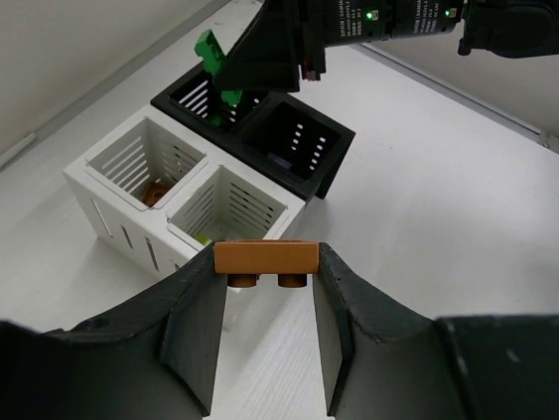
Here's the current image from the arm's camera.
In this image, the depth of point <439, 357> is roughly 35 millimetres.
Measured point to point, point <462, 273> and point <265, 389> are 290 millimetres apart.
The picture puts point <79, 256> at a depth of 430 millimetres.
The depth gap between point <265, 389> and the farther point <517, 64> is 264 millimetres.
